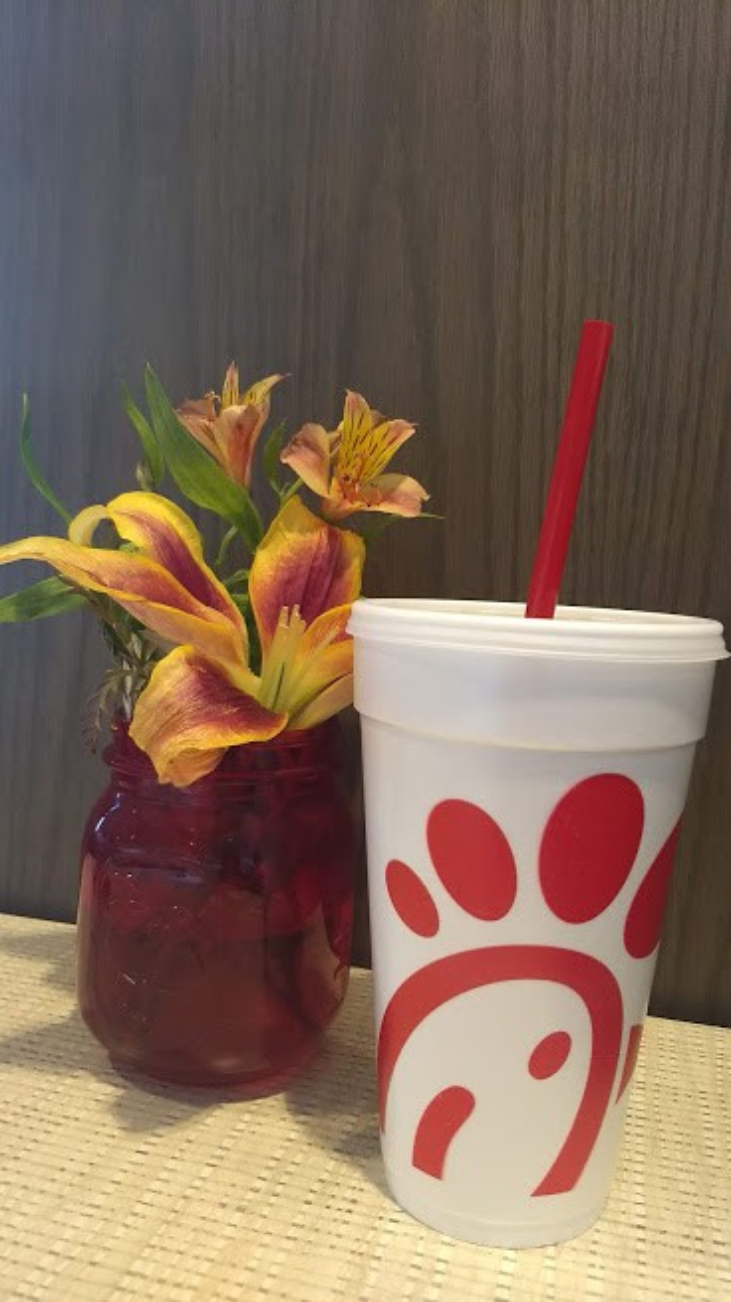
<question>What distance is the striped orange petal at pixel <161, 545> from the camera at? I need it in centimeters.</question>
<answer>about 58.0 centimeters</answer>
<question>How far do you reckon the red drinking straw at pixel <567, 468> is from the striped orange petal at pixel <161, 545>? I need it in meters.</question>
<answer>about 0.133 meters</answer>
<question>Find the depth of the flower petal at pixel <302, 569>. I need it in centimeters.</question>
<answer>about 58.8 centimeters</answer>
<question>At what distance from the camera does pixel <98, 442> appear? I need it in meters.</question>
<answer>about 0.720 meters</answer>
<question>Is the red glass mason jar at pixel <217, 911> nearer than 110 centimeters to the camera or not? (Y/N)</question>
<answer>Y</answer>
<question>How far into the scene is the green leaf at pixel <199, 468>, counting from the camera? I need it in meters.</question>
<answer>about 0.592 meters</answer>
